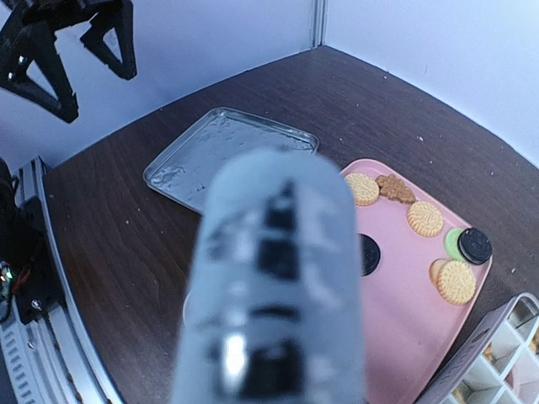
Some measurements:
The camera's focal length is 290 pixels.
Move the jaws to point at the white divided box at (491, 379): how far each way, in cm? Right by 18.3 cm, then down by 11.6 cm.
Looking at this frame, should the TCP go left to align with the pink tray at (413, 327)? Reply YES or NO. NO.
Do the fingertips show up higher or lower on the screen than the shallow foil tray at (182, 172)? Lower.
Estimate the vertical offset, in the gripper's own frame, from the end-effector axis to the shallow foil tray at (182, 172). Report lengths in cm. Down by 2.5 cm.
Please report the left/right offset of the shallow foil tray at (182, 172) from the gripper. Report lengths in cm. Left by 12.3 cm.
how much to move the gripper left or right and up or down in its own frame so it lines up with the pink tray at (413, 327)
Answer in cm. Right by 13.3 cm, then down by 12.1 cm.
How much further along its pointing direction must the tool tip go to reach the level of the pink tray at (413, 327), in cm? About 10.4 cm.
